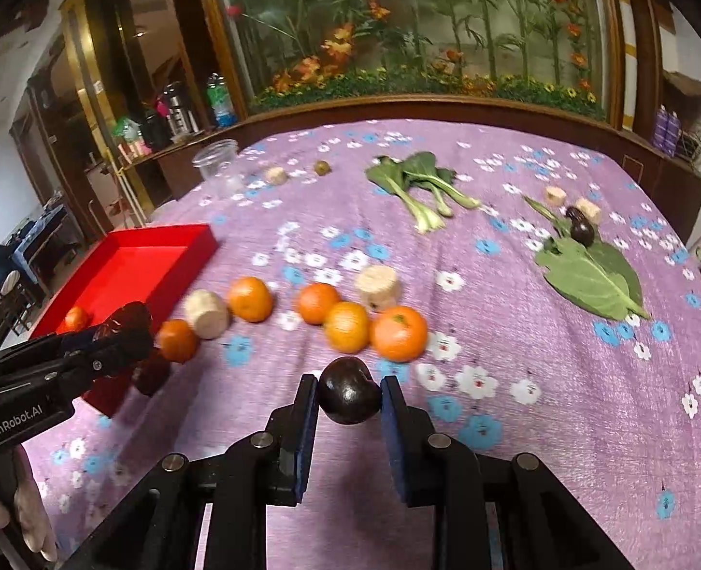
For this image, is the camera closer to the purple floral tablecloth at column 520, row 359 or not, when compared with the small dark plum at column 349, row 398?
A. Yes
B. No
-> B. No
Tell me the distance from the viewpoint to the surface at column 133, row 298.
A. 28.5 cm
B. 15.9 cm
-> A. 28.5 cm
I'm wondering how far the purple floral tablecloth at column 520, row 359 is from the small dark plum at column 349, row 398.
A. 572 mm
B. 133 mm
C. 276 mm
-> B. 133 mm
